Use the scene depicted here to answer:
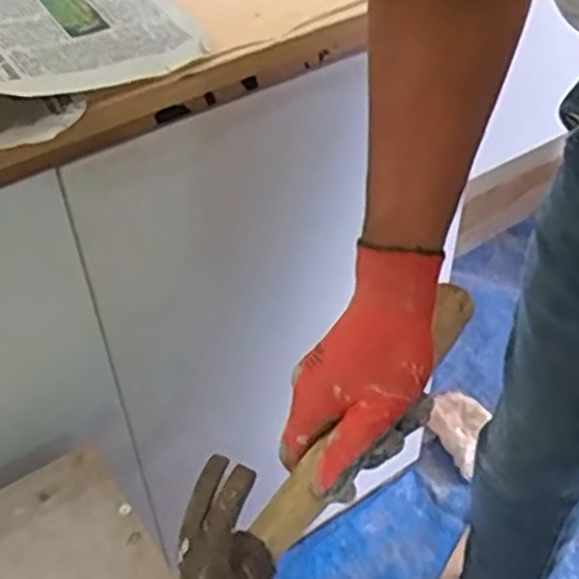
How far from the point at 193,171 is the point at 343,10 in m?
0.164

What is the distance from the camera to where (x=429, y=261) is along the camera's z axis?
48.1 cm

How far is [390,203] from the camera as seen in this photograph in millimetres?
473

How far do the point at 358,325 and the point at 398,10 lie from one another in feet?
0.628

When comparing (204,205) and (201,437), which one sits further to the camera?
(201,437)

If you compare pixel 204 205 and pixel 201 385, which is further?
pixel 201 385

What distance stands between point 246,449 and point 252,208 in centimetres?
25.5

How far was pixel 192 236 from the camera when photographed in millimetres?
607

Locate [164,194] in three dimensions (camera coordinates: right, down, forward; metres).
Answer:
(-0.093, -0.072, 0.561)

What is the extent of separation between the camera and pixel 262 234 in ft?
2.154

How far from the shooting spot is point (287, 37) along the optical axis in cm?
53.6

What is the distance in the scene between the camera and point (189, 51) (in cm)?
50.8

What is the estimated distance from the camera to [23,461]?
64.4 cm

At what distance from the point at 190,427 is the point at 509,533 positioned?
442 mm

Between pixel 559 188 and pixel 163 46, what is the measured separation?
0.326 meters

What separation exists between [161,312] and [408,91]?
0.298m

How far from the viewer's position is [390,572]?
1.152m

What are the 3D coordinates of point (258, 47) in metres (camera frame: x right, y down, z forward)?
(-0.022, -0.171, 0.526)

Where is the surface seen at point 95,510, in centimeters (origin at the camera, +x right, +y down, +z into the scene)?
(-14.1, 15.8, 55.8)

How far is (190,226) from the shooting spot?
59.9cm
